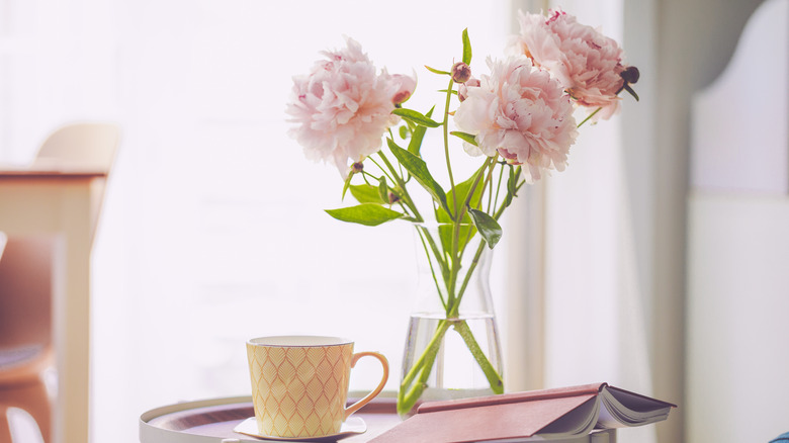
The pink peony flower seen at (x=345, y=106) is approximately 98mm in width.
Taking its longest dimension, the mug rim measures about 97mm.
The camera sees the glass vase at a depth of 1106mm.
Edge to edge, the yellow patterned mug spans 119mm.
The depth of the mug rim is 1128mm.
